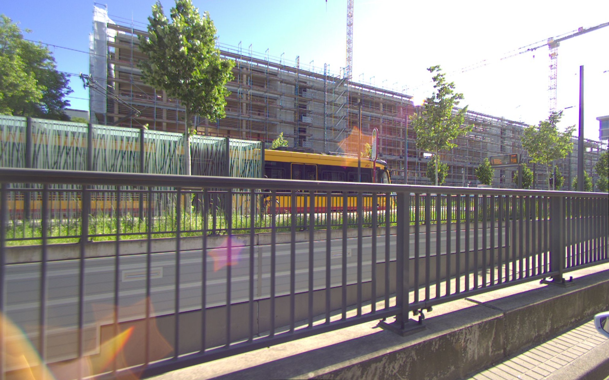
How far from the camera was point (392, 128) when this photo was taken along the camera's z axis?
70543mm

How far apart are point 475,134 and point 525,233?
84.6 m

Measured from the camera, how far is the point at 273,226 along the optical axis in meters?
8.69

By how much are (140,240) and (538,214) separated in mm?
6636

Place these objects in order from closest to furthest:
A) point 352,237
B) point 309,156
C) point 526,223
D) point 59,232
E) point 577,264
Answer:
point 526,223, point 577,264, point 59,232, point 352,237, point 309,156

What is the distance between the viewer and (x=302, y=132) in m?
50.0

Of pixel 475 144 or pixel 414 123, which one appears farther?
pixel 475 144

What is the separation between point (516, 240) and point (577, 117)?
24.5 meters

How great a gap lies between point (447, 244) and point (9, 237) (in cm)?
1197

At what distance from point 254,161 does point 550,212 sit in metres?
8.30

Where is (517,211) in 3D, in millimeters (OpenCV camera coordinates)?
(2113, 188, 3126)

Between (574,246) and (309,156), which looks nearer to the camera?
(574,246)

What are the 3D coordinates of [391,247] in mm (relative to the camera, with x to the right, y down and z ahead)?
(2685, 1678, 9935)

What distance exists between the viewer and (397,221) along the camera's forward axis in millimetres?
2271

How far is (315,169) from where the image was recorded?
52.6ft

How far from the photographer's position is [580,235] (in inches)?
154

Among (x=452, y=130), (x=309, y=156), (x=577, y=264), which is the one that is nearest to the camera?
(x=577, y=264)

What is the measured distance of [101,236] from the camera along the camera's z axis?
6.68 m

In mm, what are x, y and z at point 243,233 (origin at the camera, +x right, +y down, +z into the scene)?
(-1515, 956, 7514)

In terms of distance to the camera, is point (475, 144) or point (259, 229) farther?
point (475, 144)

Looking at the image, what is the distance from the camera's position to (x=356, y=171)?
41.9 feet

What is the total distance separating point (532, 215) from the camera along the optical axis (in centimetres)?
325

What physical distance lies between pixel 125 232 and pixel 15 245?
1.66m
